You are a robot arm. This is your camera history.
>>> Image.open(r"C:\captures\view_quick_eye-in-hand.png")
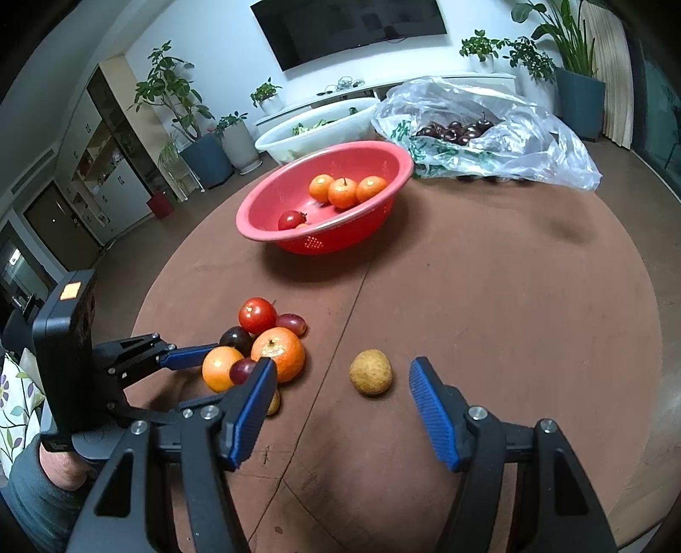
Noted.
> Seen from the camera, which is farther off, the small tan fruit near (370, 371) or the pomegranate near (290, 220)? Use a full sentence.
Between the pomegranate near (290, 220) and the small tan fruit near (370, 371), the one that lies farther from the camera is the pomegranate.
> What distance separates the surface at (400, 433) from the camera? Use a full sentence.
The camera sees the surface at (400, 433) at a depth of 5.5 inches.
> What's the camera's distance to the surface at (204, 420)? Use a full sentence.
Along the camera's viewing axis, the surface at (204, 420) is 2.7 inches out.
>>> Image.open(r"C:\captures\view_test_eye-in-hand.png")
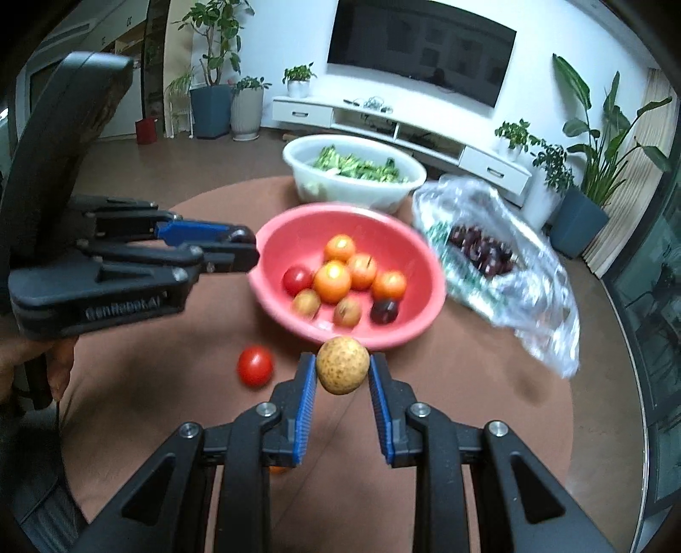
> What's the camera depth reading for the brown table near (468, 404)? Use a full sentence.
The camera sees the brown table near (468, 404) at a depth of 8.6 inches.
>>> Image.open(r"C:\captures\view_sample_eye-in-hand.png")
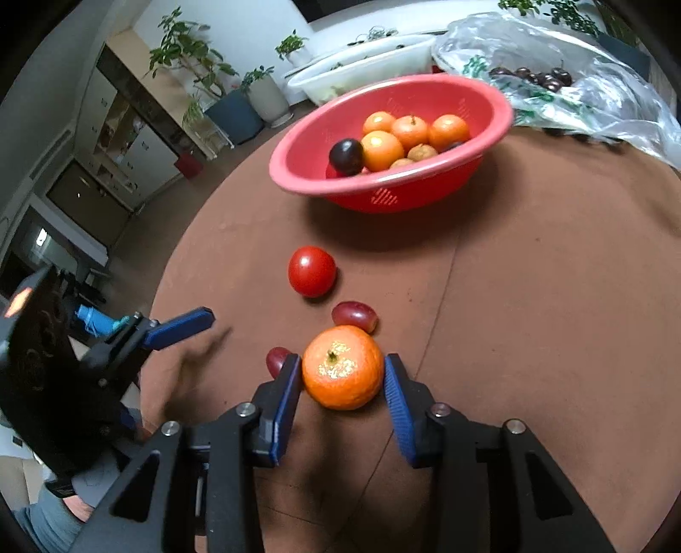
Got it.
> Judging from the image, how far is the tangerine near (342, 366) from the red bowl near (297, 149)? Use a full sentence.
The distance from the tangerine near (342, 366) to the red bowl near (297, 149) is 7.4 inches.
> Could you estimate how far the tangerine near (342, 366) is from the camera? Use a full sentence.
The camera's distance to the tangerine near (342, 366) comes out to 4.2 inches.
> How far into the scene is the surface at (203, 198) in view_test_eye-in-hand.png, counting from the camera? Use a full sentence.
The surface at (203, 198) in view_test_eye-in-hand.png lies at roughly 15.4 inches from the camera.
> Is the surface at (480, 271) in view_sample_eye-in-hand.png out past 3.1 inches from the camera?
Yes
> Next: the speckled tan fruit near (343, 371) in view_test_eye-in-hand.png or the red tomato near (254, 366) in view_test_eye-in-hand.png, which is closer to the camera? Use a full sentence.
From the camera's viewpoint, the closer of the speckled tan fruit near (343, 371) in view_test_eye-in-hand.png and the red tomato near (254, 366) in view_test_eye-in-hand.png is the speckled tan fruit.
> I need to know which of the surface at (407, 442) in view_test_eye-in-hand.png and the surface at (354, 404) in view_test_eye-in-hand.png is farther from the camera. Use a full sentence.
Of the surface at (407, 442) in view_test_eye-in-hand.png and the surface at (354, 404) in view_test_eye-in-hand.png, the more remote from the camera is the surface at (354, 404) in view_test_eye-in-hand.png.
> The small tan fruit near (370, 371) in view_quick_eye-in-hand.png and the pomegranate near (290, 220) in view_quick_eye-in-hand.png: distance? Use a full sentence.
Measured point to point, the small tan fruit near (370, 371) in view_quick_eye-in-hand.png and the pomegranate near (290, 220) in view_quick_eye-in-hand.png are 7.4 inches apart.
